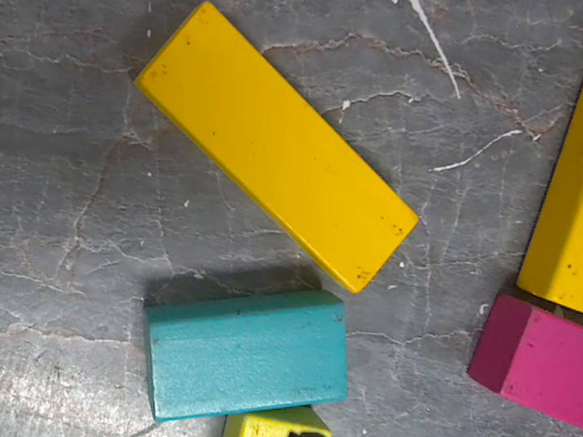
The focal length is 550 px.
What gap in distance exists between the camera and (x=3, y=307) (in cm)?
15.7

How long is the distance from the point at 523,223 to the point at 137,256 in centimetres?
13.3

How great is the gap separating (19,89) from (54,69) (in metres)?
0.012

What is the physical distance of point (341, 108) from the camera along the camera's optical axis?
0.191 metres

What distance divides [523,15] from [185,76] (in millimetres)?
120

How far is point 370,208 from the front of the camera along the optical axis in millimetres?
183

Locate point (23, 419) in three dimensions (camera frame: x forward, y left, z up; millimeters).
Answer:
(164, 84, -60)

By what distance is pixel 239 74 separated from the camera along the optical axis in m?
0.162

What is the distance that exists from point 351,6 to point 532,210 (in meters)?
0.091

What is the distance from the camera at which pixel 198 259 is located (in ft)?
0.590

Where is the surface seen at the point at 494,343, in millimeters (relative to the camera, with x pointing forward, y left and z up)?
(211, -61, -37)

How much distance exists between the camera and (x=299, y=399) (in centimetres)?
18.2

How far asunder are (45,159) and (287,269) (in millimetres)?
86

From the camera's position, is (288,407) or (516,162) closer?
(288,407)

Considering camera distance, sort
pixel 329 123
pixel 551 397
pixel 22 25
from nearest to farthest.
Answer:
pixel 22 25, pixel 329 123, pixel 551 397

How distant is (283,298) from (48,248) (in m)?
0.075

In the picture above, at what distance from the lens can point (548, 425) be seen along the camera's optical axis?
0.233m

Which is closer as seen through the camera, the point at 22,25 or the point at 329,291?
the point at 22,25

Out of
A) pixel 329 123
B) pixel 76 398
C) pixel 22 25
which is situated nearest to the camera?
pixel 22 25

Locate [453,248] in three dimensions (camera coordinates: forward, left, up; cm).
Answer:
(21.2, -5.0, -0.8)

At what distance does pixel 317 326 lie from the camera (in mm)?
181

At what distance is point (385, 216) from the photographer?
18.5 centimetres

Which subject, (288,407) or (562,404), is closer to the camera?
(288,407)
